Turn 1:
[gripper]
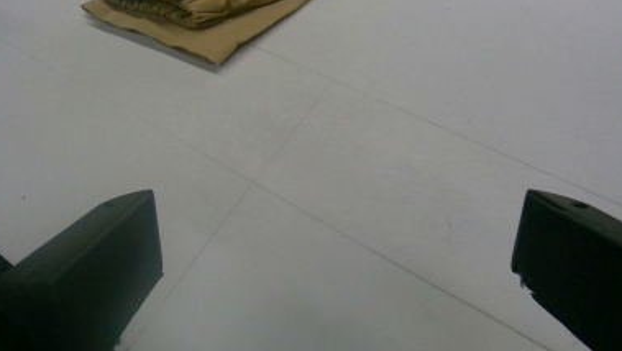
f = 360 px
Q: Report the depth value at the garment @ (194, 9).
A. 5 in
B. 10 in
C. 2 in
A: B.
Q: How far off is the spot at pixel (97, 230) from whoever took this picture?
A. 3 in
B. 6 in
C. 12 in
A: A.
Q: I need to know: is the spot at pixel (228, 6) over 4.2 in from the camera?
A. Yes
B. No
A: A.
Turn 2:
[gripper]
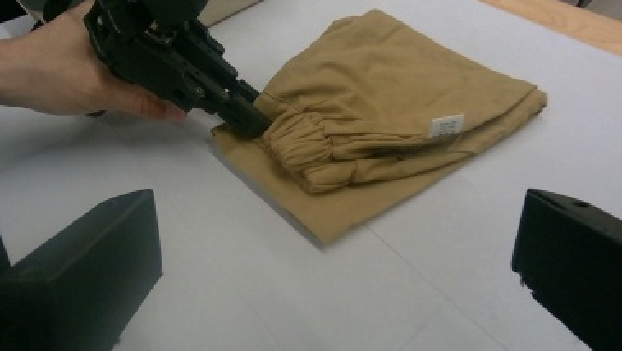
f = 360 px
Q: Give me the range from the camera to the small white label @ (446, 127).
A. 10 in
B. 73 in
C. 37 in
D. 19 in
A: A.
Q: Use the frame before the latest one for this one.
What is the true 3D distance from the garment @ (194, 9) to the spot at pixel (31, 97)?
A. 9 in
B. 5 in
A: B.
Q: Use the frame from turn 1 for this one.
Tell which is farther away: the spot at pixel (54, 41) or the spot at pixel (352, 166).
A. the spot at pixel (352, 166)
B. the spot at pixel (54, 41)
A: B.
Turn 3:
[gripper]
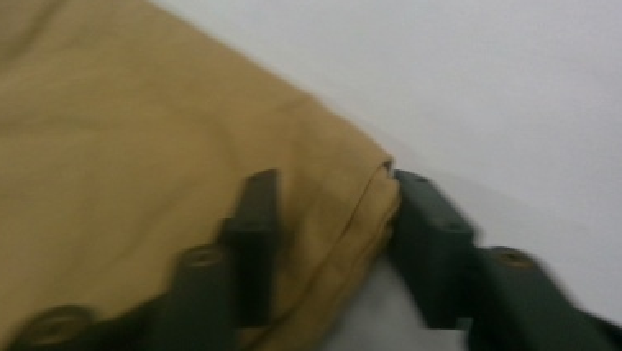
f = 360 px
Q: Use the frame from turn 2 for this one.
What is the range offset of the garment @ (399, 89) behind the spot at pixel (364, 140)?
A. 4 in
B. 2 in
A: B.
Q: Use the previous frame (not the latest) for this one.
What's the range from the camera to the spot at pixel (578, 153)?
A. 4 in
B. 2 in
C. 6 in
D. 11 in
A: D.
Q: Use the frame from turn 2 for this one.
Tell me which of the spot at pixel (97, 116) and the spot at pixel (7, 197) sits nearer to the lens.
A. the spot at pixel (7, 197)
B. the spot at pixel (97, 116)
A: A.
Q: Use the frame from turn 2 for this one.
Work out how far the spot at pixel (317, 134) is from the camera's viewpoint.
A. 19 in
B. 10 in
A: B.
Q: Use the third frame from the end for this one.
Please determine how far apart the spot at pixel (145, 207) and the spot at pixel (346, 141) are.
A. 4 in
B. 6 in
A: B.
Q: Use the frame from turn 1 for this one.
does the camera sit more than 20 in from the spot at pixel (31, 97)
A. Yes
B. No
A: B.
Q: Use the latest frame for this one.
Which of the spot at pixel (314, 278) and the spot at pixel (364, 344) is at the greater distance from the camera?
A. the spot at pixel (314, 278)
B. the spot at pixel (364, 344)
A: B.
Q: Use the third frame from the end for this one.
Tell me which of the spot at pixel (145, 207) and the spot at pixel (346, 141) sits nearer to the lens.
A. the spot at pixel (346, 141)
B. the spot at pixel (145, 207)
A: B.
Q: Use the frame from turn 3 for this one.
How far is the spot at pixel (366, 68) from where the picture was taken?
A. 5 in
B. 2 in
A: A.
